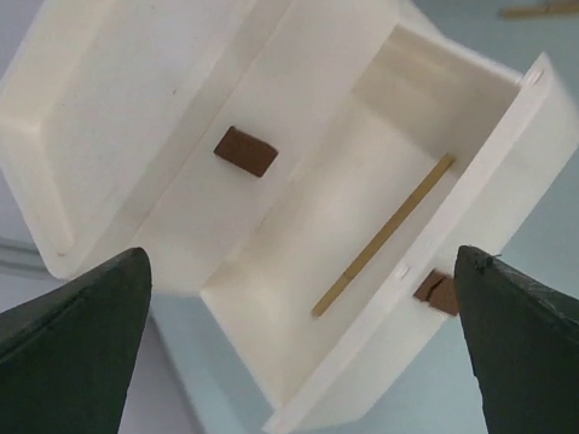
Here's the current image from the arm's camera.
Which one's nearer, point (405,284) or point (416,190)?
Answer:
point (405,284)
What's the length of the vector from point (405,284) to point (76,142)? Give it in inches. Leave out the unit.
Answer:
10.1
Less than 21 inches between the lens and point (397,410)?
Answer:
Yes.
